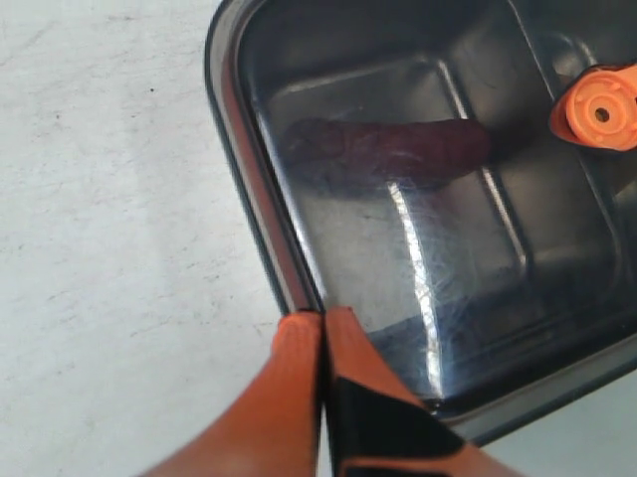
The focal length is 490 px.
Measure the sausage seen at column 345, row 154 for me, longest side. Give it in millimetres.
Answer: 94 mm
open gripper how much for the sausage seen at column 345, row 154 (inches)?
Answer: 1.0 in
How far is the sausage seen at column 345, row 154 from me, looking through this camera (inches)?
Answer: 7.9 in
